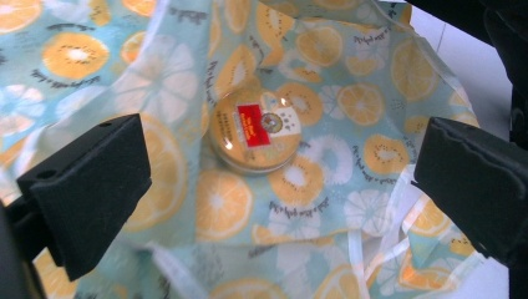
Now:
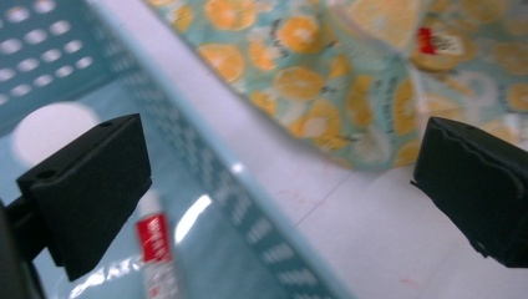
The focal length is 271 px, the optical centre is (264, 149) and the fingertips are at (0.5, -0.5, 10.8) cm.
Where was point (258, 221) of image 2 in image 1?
out of view
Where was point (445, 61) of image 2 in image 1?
[280, 151]
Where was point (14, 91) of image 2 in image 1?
out of view
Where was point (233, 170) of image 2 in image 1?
out of view
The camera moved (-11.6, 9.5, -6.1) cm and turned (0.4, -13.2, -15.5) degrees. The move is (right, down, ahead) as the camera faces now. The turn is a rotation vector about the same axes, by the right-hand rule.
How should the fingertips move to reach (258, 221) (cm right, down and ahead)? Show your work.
In image 1: out of view, so can't triangulate
Depth ≈ 13.1 cm
Right of the camera = (x - centre x) × depth / focal length = (258 - 264) × 13.1 / 271 = -0.3 cm
Down from the camera = (y - centre y) × depth / focal length = (221 - 149) × 13.1 / 271 = 3.5 cm
From the fingertips = (right, down, depth) - fingertips = (-0.3, 3.5, 13.1) - (0.5, -0.5, 10.8) = (-0.8, 4.0, 2.3) cm
Would the fingertips close on that exact spot? no
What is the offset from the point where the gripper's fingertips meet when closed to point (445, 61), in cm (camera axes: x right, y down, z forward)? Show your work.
In image 1: (280, 151)
Lens distortion: small
Corrected for the turn = (280, 151) rotated by (-0.4, 13.2, 15.5) degrees = (342, 166)
Shift in y = 166 - 61 = 105 px
Pixels from centre = 166 - 149 = 17 px
Depth = (focal length × move down - pixels from centre × move ahead) / shift = (271 × 9.5 - 17 × (-6.1)) / 105 = (2574.5 - (-103.7)) / 105 = 2678.2 / 105 = 25.5 cm
Right of the camera ≈ 17.3 cm
Down from the camera ≈ -8.3 cm
From the fingertips = (right, down, depth) - fingertips = (17.3, -8.3, 25.5) - (0.5, -0.5, 10.8) = (16.8, -7.8, 14.7) cm
Would the fingertips close on that exact spot? no
